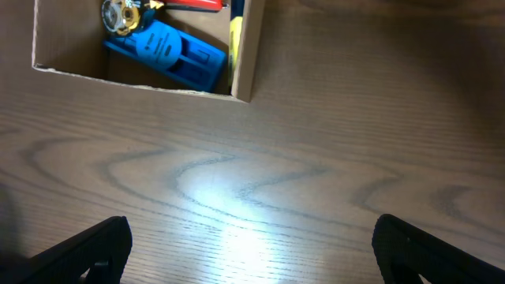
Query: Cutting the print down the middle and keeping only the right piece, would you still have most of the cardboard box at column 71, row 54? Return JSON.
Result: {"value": "no"}
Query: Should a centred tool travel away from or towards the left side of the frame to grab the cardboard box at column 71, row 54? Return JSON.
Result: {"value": "towards"}
